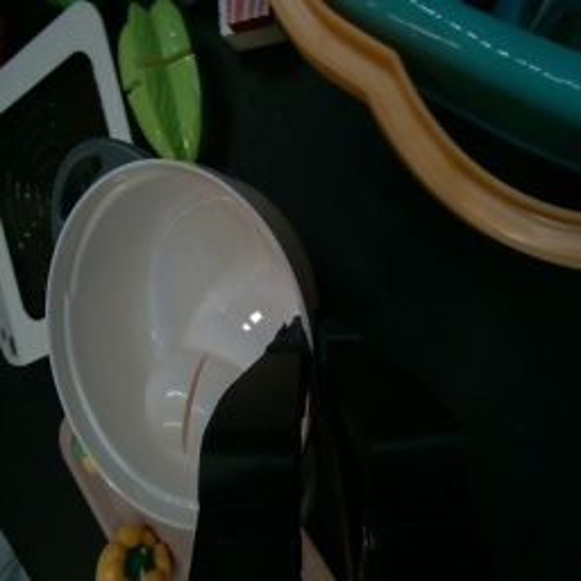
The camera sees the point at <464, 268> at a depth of 197 millimeters.
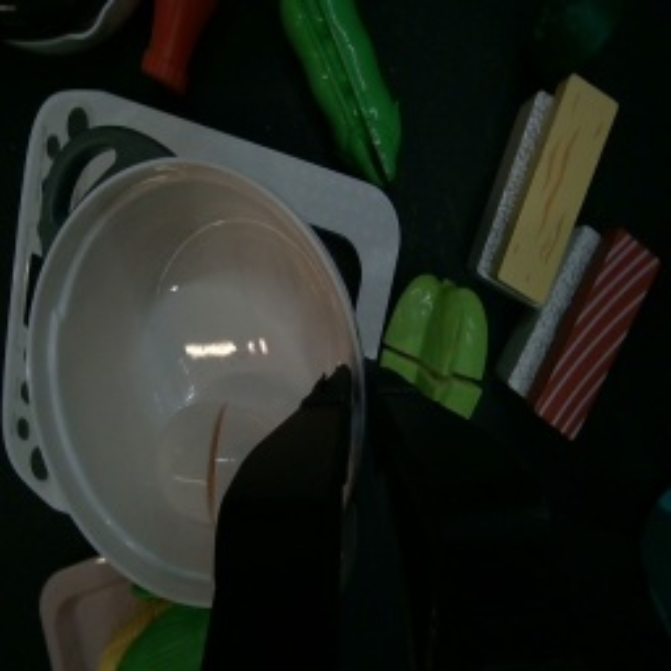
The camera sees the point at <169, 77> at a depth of 152 millimeters.
